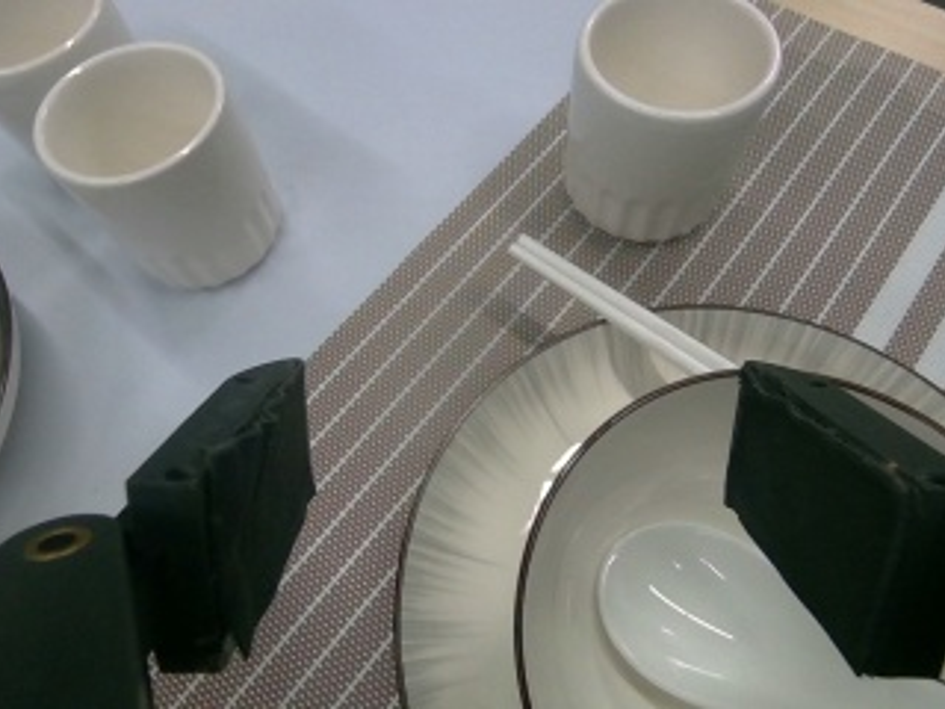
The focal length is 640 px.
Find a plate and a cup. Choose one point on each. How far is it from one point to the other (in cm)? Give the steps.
Plate: at (533, 420), depth: about 20.7 cm
Cup: at (680, 57), depth: about 23.1 cm
Gap across the image: about 14.0 cm
Depth gap = 23.1 - 20.7 = 2.4 cm
Distance = sqrt(gap across the image^2 + depth gap^2) = sqrt(14.0^2 + 2.4^2) = 14.2 cm
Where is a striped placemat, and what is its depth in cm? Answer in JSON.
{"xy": [896, 228], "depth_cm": 24.9}
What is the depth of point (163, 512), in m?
0.065
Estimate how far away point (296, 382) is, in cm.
9.2
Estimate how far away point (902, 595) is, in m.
0.067
